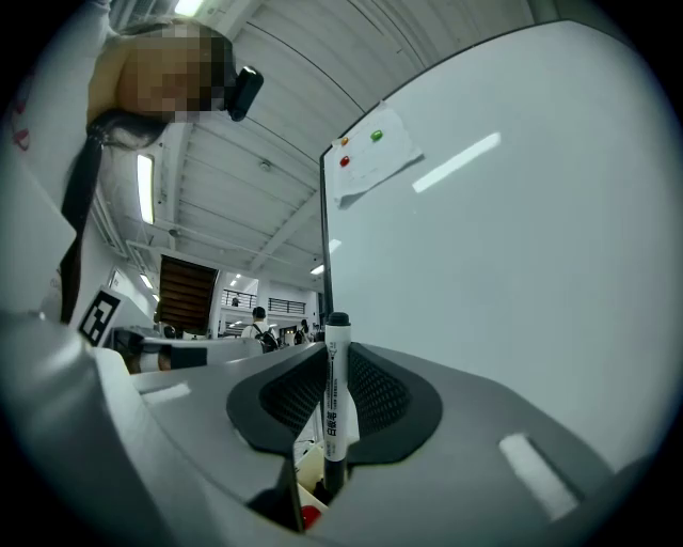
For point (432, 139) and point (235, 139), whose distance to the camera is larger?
point (235, 139)

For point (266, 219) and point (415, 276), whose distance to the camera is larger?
point (266, 219)

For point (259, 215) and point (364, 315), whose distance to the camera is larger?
point (259, 215)

